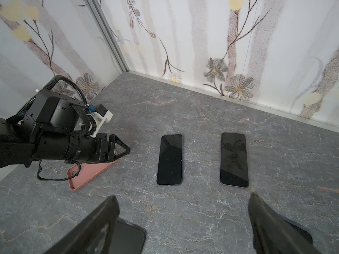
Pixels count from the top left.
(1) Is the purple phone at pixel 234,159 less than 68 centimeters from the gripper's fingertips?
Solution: Yes
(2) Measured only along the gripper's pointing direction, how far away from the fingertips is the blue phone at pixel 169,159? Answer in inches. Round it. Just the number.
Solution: 11
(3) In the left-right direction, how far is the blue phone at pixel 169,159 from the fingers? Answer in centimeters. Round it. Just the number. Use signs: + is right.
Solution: -3
